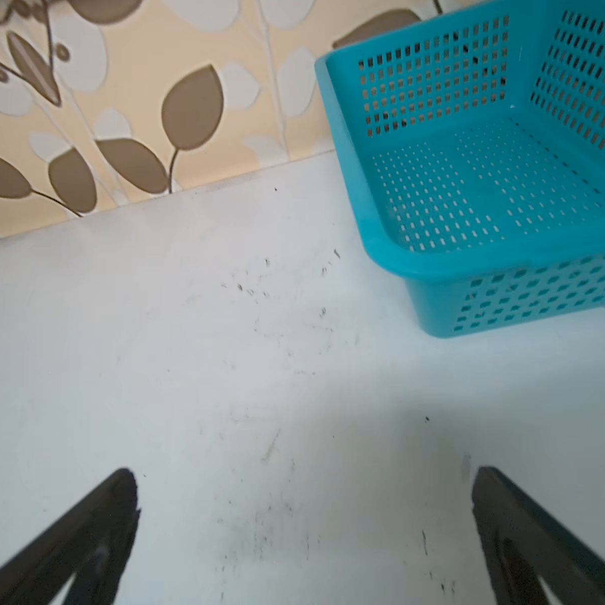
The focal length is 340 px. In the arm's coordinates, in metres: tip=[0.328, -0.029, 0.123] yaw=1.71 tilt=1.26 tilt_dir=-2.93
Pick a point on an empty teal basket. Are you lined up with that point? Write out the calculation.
Empty teal basket: pixel (490, 189)
Spot straight below the gripper: (346, 562)
Gap right in the image ≈ 0.167 m
Gap up in the image ≈ 0.265 m
Image right, in the arm's axes = (cos(yaw), sin(yaw)) = (cos(1.71), sin(1.71)) = (-0.139, 0.990)
Image up, in the arm's axes = (-sin(yaw), cos(yaw)) = (-0.990, -0.139)
Move = gap right × image right + gap up × image up = 0.167 × (-0.139, 0.990) + 0.265 × (-0.990, -0.139) = (-0.286, 0.128) m
Goal = tip + move = (0.328, -0.029) + (-0.286, 0.128) = (0.042, 0.099) m
Length of the move = √((-0.286)² + 0.128²) = 0.313 m
Lined up (within 0.02 m)? 0.313 ≥ 0.02, so no
